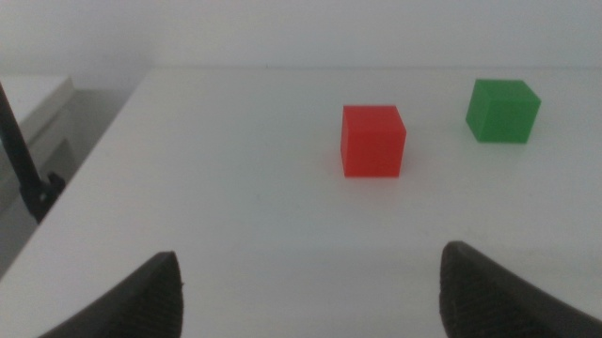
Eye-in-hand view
claw tip to the red cube at (373, 141) distance (centimetres) = 26.8
side shift to align with the green cube at (503, 111) (centimetres; positive means right) = 19.9
